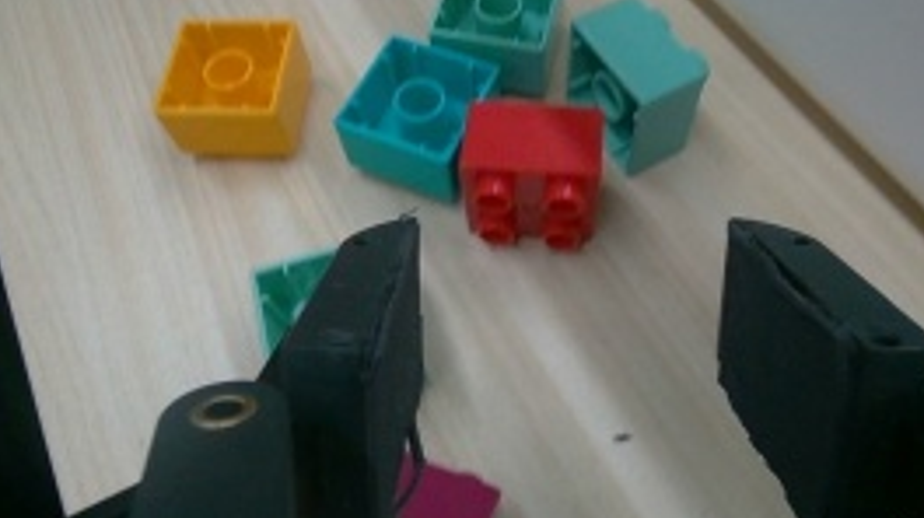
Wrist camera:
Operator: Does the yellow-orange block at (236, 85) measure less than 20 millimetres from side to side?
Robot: no
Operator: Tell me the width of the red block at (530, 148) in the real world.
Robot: 31 millimetres
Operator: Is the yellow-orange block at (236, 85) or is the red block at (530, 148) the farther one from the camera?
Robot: the yellow-orange block
